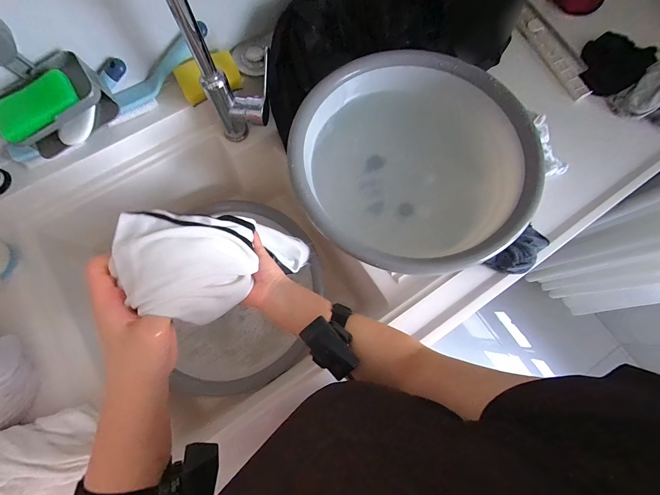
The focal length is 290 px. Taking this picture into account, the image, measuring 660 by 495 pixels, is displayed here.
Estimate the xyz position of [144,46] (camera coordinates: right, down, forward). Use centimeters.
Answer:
(-29.2, -31.6, 45.7)

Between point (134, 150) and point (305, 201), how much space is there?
1.198 ft

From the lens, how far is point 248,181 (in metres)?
0.65

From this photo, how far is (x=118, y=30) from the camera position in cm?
43.0

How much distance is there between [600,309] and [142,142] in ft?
5.47

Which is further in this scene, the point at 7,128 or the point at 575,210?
the point at 575,210

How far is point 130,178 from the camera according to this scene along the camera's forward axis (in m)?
0.56

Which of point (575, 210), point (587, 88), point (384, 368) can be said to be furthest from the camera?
point (575, 210)

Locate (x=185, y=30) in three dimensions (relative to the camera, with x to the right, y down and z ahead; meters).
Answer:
(-0.180, -0.270, 0.363)

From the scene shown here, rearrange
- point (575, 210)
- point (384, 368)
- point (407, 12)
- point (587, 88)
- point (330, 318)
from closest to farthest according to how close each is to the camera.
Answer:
point (384, 368)
point (330, 318)
point (407, 12)
point (587, 88)
point (575, 210)

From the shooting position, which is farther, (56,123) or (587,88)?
(587,88)

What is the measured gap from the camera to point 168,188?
2.024ft

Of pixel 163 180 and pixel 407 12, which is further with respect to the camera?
pixel 163 180

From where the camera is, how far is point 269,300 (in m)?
0.41

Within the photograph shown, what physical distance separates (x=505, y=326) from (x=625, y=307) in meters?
1.42

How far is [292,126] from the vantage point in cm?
45.0

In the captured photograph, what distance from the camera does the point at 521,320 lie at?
5.863 ft

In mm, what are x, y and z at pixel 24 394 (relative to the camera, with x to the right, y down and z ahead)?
(-439, 212, 418)

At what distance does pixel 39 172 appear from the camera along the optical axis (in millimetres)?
485

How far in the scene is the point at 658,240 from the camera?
0.80 meters

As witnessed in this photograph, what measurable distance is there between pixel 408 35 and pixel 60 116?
0.57 m

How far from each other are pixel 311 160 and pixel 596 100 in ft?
1.95

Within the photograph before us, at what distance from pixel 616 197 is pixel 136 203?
1.08 m
